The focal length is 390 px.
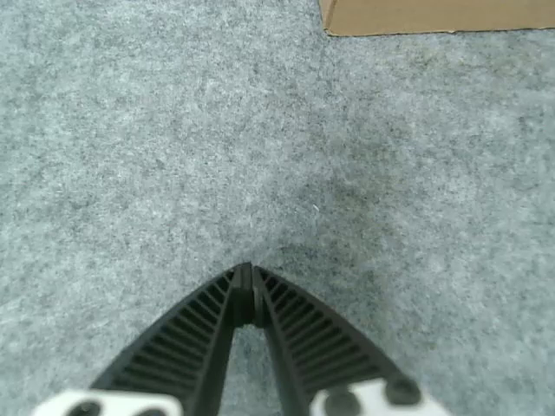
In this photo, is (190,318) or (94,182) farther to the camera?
(94,182)

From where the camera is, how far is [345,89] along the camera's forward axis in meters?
0.143

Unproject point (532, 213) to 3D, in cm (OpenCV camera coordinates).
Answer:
(9.8, 0.4, 14.7)

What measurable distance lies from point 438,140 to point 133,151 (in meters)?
0.108

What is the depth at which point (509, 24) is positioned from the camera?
0.154 meters

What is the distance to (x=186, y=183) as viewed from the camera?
5.13 inches

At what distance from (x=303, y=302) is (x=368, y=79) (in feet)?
0.289

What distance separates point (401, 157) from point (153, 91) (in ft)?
0.294

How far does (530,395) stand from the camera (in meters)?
0.133

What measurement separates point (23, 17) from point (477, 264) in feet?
0.571

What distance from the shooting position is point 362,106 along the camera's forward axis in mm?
143

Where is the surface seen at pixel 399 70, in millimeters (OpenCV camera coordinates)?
(48, -50, 148)

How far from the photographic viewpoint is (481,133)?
5.96 inches

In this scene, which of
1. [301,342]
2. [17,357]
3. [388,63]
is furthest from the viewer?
[388,63]

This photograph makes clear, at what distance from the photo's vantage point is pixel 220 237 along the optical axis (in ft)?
0.419

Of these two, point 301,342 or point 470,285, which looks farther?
point 470,285

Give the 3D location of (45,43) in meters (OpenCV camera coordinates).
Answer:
(-0.072, -0.051, 0.127)

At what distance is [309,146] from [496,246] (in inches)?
3.01

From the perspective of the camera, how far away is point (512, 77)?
158mm

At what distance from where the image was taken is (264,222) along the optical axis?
0.430 feet

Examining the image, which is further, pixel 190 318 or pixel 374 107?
pixel 374 107

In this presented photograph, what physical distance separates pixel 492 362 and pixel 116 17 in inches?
6.73

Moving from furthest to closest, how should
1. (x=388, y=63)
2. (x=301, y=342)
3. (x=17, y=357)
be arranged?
(x=388, y=63) → (x=17, y=357) → (x=301, y=342)
